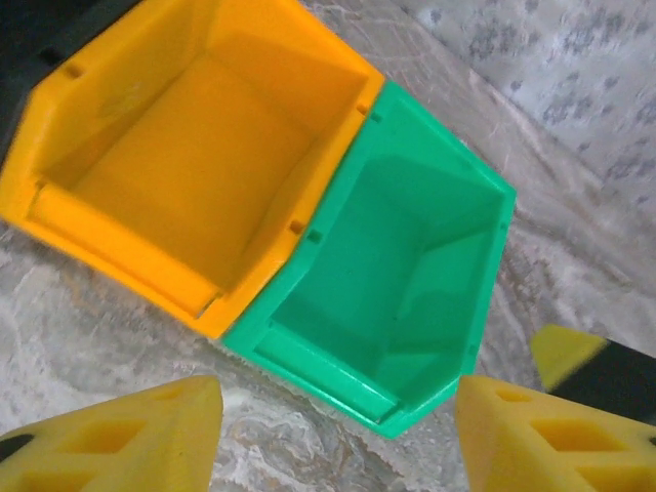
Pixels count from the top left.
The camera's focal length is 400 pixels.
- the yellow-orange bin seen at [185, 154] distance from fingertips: 21.0 centimetres
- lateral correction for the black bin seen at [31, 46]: 12.5 centimetres to the left
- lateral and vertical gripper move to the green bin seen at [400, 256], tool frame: 4.8 centimetres to the right, then 7.0 centimetres down
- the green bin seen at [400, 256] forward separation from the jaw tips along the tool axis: 21.0 centimetres
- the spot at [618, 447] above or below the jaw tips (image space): below
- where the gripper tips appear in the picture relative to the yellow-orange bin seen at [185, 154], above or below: below
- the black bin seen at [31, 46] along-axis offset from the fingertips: 11.1 centimetres
